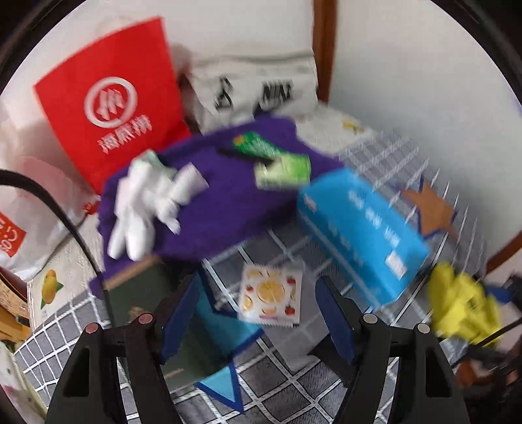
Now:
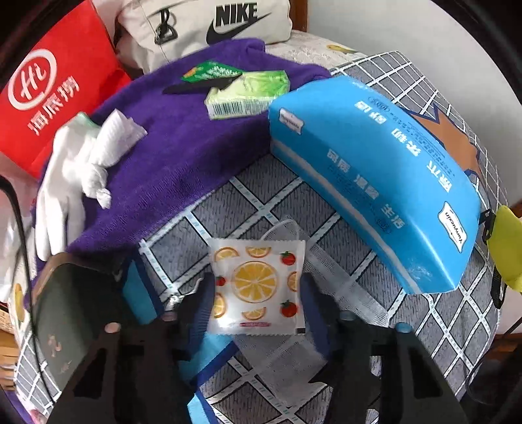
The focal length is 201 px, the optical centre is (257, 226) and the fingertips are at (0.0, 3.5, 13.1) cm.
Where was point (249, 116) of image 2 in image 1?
[284, 192]
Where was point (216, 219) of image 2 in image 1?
[257, 253]
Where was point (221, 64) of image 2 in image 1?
[262, 138]
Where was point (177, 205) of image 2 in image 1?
[234, 242]
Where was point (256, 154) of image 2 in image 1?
[285, 217]
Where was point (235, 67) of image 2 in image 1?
[273, 144]
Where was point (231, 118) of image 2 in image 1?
[272, 191]
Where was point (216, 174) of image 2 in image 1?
[261, 227]
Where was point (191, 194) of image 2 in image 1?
[244, 237]
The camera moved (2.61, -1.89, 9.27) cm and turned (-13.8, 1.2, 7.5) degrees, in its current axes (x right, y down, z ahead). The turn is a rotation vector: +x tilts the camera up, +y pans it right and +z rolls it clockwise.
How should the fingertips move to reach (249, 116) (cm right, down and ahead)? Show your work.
In image 1: (284, 192)
Lens distortion: large, but it has little effect on this depth
With the camera's turn undone = (284, 192) rotated by (13.8, -1.2, -7.5) degrees = (273, 136)
Disparity in x = 273 - 249 = 24 px
Pixels from centre = 273 - 257 = 16 px
Depth = (focal length × move right - pixels from centre × move ahead) / disparity = (201 × 2.61 - 16 × 9.27) / 24 = (524.61 - 148.32) / 24 = 376.29 / 24 = 15.7 cm
Right of the camera ≈ -0.7 cm
Down from the camera ≈ -9.7 cm
From the fingertips = (right, down, depth) - fingertips = (-0.7, -9.7, 15.7) - (0.0, 3.5, 13.1) = (-0.7, -13.2, 2.6) cm
Would closing now pinch that exact spot? no
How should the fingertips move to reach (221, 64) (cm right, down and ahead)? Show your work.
In image 1: (262, 138)
Lens distortion: too large to triangulate
Estimated depth ≈ 20.0 cm
Right of the camera ≈ -4.9 cm
Down from the camera ≈ -21.7 cm
From the fingertips = (right, down, depth) - fingertips = (-4.9, -21.7, 20.0) - (0.0, 3.5, 13.1) = (-4.9, -25.2, 6.9) cm
Would closing now pinch that exact spot? no
